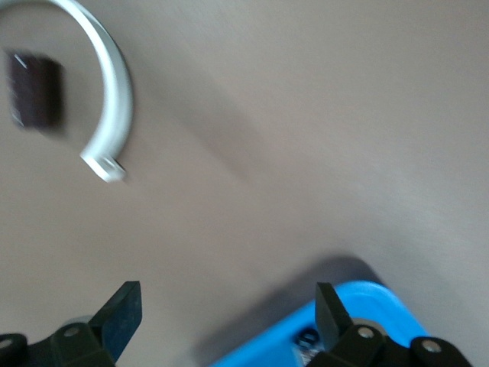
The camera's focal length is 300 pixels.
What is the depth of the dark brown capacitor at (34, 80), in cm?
24.3
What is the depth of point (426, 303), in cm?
28.6
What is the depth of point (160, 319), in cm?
31.9
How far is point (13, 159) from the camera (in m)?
0.284
